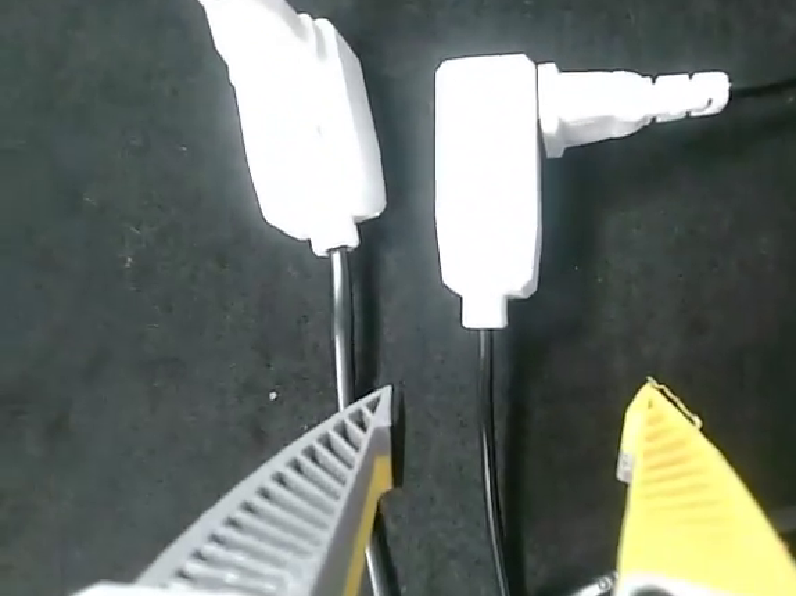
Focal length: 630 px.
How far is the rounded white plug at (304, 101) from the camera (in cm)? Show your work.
True size ≈ 3.0 cm
Endpoints: (241, 123), (363, 82)
Size in the image = sqrt((363 - 241)^2 + (123 - 82)^2) = 129 px
Depth = focal length * true size / size in the image = 630 * 3.0 / 129 = 14.7 cm
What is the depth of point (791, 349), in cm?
12.6
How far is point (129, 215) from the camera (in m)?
0.169
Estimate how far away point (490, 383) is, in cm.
13.8
